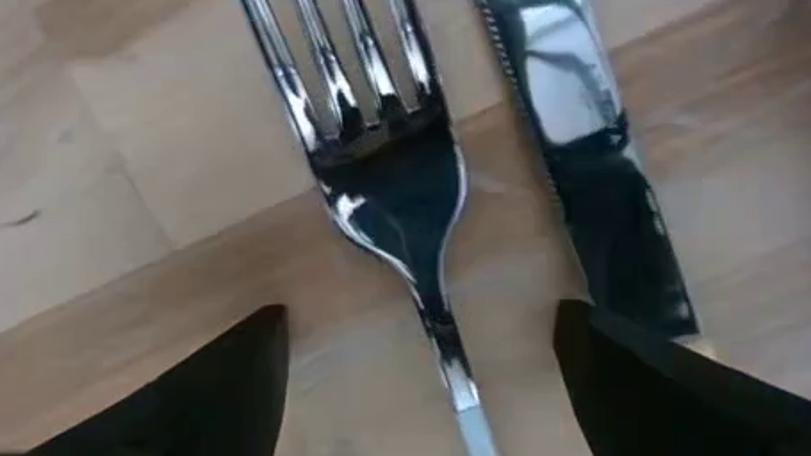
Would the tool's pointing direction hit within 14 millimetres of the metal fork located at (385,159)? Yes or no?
No
